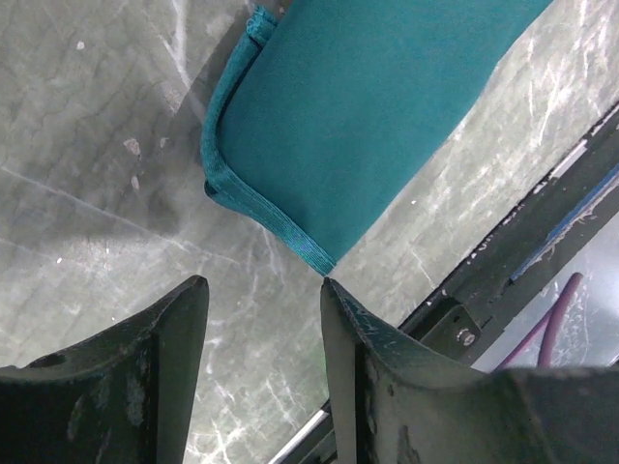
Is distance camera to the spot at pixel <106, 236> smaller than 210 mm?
Yes
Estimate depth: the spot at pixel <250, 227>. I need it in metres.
0.179 m
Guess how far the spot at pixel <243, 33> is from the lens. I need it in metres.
0.137 m
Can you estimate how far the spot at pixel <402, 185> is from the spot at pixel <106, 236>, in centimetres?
12.1 cm
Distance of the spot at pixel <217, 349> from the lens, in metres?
0.205 m
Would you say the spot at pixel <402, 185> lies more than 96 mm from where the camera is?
Yes
